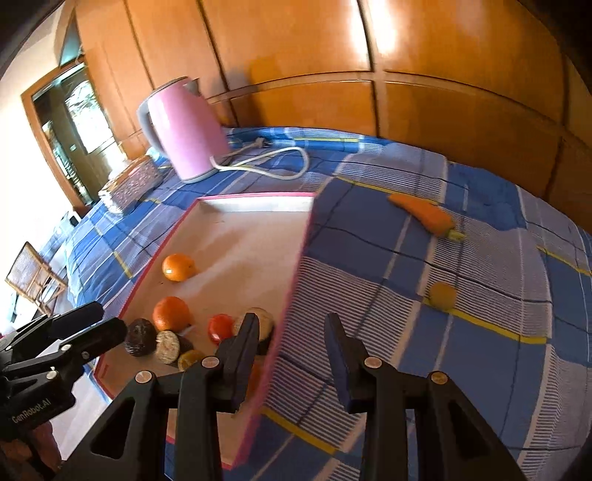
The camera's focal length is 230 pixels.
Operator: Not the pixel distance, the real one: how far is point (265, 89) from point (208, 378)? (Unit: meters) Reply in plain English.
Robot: Somewhere around 0.561m.
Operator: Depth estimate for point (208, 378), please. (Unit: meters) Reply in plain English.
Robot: It's 0.067m away.
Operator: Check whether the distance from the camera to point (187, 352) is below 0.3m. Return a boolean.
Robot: True
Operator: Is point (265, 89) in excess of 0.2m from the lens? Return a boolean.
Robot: True
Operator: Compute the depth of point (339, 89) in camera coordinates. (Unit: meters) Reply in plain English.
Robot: Maybe 0.347m.
